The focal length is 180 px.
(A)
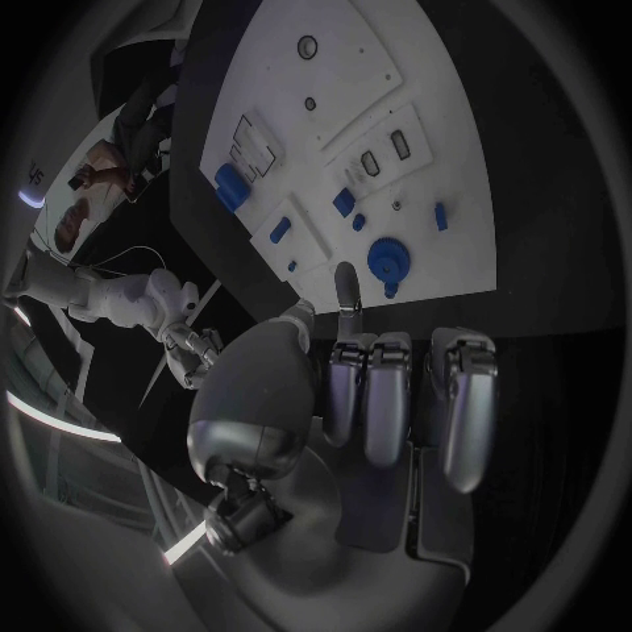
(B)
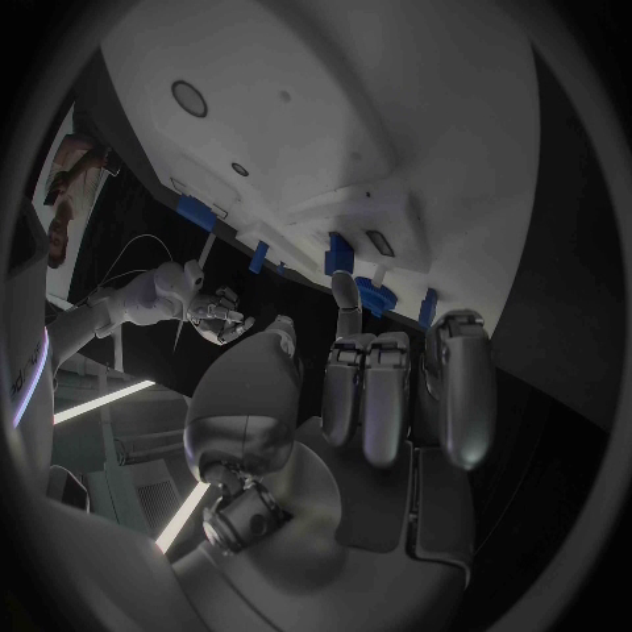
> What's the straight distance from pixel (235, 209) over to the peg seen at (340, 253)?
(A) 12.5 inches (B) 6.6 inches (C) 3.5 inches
B
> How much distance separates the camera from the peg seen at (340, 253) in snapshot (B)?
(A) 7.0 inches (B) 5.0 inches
B
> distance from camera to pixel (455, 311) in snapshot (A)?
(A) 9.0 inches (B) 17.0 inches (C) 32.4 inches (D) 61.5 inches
A
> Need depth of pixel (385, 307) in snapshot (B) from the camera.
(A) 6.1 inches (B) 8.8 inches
B
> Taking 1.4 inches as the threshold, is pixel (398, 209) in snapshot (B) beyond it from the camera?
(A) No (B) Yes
B
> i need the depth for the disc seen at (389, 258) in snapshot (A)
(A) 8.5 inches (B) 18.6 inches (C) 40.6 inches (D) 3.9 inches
A
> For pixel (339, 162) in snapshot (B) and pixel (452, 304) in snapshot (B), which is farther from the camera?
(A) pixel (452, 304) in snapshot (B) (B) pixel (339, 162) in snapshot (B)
A
